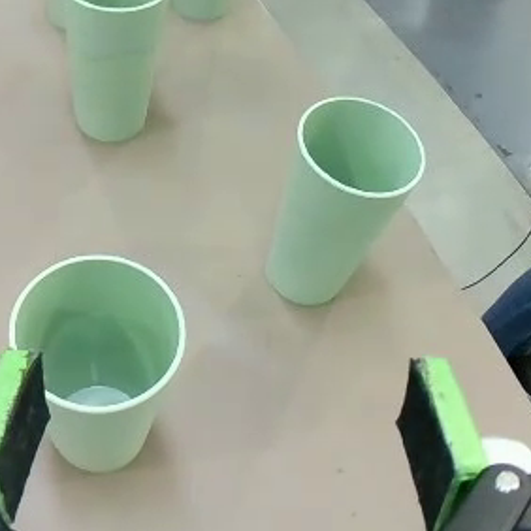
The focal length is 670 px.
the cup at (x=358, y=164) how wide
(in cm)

That'd be about 8 centimeters.

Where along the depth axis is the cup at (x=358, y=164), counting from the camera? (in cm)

Roughly 48 centimeters from the viewpoint.

